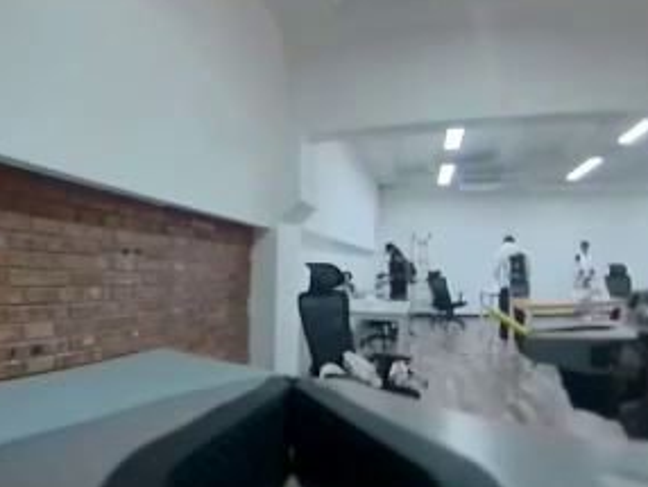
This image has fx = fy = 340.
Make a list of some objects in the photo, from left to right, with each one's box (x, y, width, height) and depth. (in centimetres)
- black office chair: [297, 263, 122, 133]; 189.9 cm
- black office chair: [358, 319, 41, 32]; 401.8 cm
- black office chair: [428, 272, 39, 56]; 557.4 cm

